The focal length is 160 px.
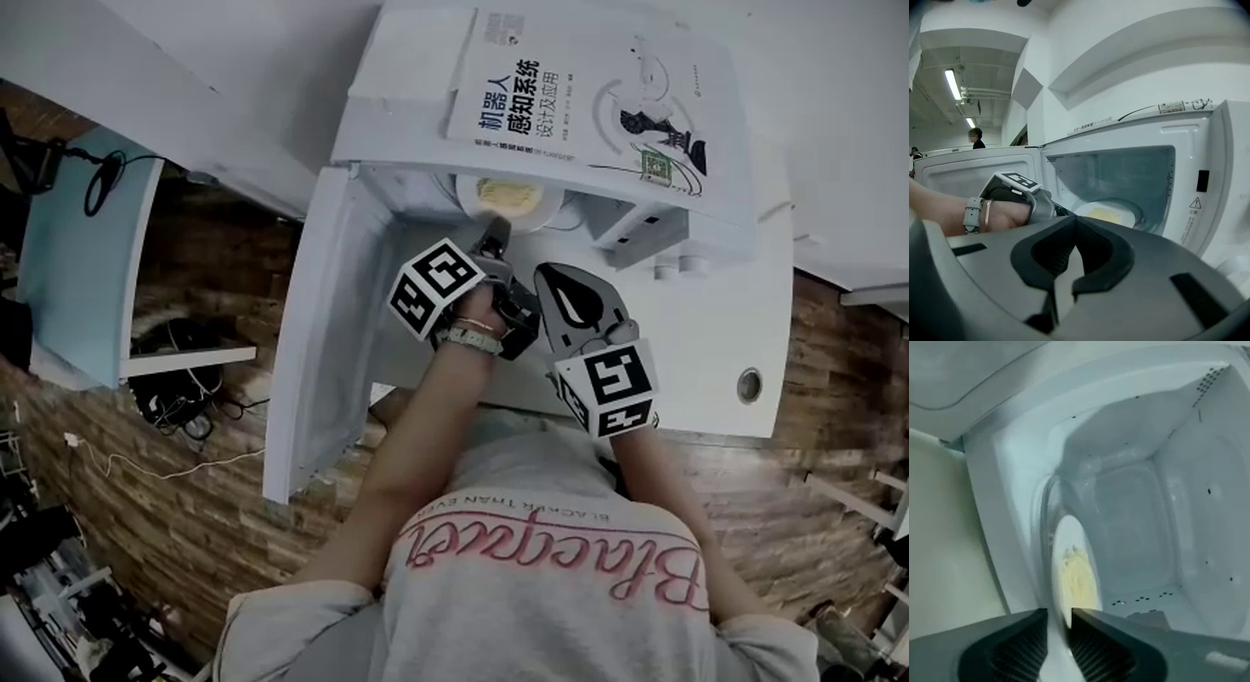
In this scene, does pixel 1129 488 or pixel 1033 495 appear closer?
pixel 1033 495

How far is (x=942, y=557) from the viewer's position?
0.09 meters

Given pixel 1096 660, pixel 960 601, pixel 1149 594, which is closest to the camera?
pixel 1096 660

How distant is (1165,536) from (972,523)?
13.61 inches

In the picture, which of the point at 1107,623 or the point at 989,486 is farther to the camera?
the point at 989,486

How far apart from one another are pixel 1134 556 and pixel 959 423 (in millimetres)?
355

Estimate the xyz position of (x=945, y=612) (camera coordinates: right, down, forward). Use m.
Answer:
(-0.096, 0.070, 0.074)

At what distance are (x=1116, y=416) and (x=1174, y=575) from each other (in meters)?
0.33

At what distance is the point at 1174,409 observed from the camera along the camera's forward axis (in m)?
0.14

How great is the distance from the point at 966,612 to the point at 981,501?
91mm

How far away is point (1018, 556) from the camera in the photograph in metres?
0.10

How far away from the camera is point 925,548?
0.08 m

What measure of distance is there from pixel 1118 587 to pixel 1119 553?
79mm

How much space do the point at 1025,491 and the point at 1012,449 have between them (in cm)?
3.8

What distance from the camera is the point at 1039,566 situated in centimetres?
11.7

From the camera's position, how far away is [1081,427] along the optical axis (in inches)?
6.91

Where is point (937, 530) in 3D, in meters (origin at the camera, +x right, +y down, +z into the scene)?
(-0.106, 0.011, 0.089)

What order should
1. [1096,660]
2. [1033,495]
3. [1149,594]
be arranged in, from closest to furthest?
[1096,660], [1033,495], [1149,594]

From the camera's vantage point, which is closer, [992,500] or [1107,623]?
[1107,623]

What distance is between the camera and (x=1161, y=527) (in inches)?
12.54

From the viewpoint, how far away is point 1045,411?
111 millimetres

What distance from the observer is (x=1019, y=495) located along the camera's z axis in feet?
0.38

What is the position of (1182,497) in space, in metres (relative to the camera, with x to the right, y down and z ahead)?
(0.175, -0.027, 0.248)
